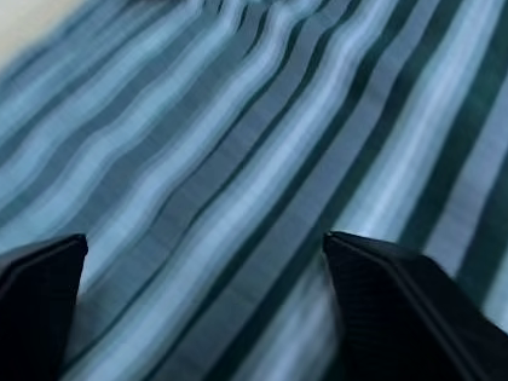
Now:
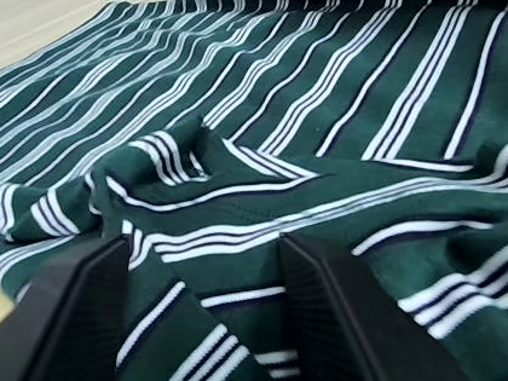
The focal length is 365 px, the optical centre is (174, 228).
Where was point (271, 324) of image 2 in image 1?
moved
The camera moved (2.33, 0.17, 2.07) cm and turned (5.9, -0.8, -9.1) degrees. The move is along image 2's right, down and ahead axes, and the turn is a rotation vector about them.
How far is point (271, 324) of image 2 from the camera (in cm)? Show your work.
In image 1: it moved, so can't triangulate
Depth ≈ 9.1 cm
